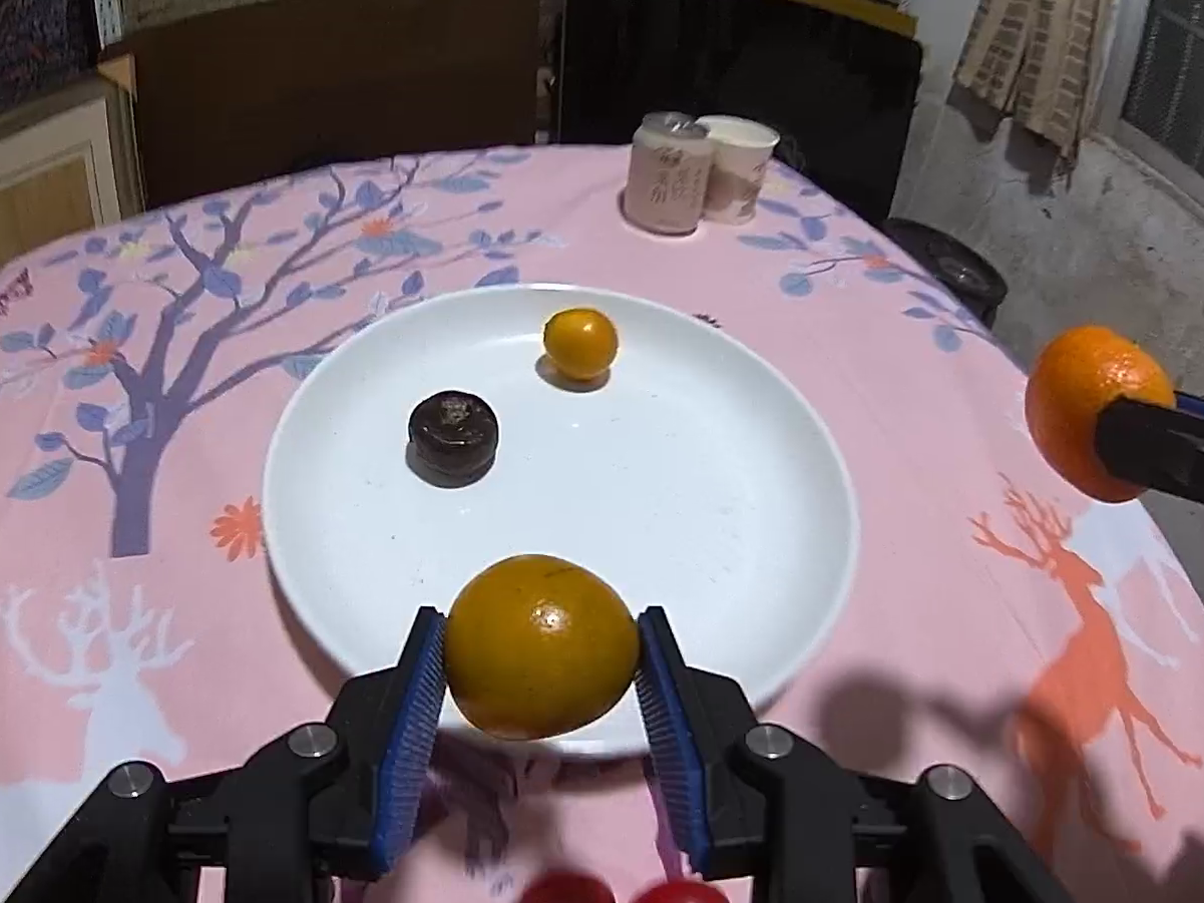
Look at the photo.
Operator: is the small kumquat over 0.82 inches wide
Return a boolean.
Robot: true
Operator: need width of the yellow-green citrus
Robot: Around 1.4 inches across.
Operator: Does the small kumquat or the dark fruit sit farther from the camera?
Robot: I think the small kumquat.
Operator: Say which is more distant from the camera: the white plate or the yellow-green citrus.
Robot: Farther: the white plate
